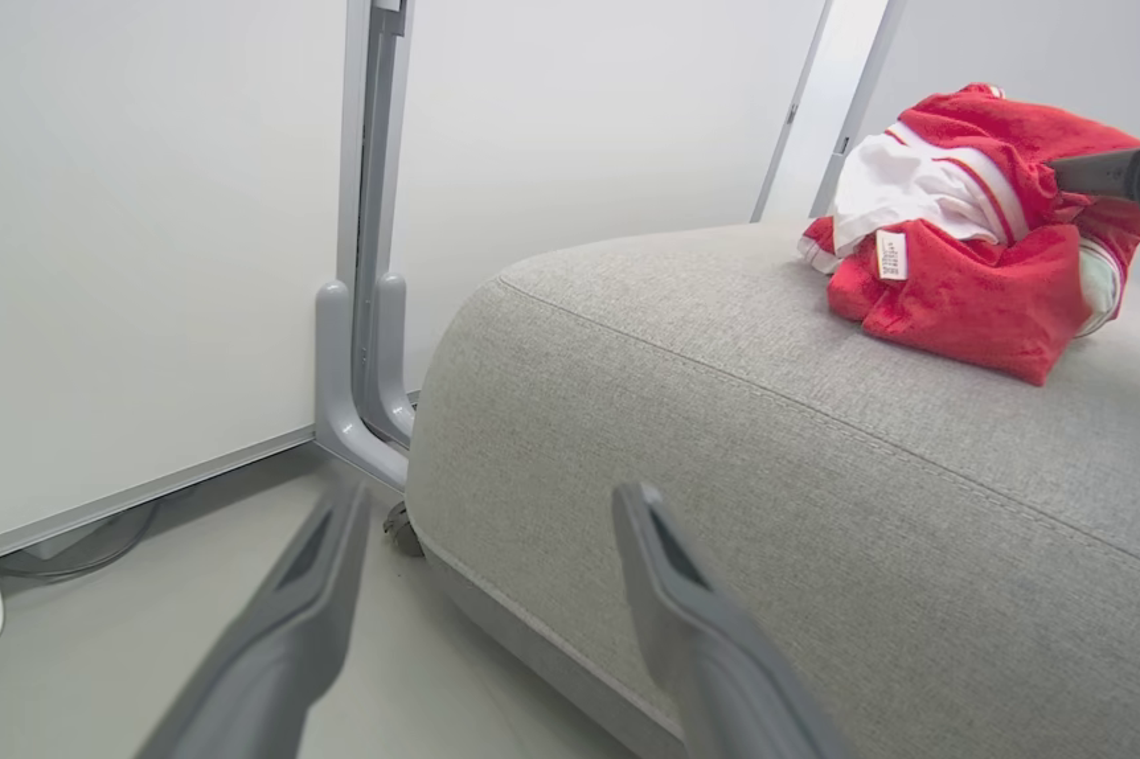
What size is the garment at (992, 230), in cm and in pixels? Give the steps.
Real size ≈ 17.8 cm
Opposite edges: (840, 178), (1126, 277)
Size in the image = √((1126 - 840)² + (277 - 178)²) = 303 px
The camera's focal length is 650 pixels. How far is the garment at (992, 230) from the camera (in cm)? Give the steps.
Depth = focal length · real size / size in the image = 650 · 17.8 / 303 = 38.2 cm
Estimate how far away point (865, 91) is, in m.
1.240
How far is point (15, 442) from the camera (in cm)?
48.6
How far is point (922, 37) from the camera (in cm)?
114.9
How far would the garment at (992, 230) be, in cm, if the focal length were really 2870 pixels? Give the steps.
Depth = focal length · real size / size in the image = 2870 · 17.8 / 303 = 168.6 cm
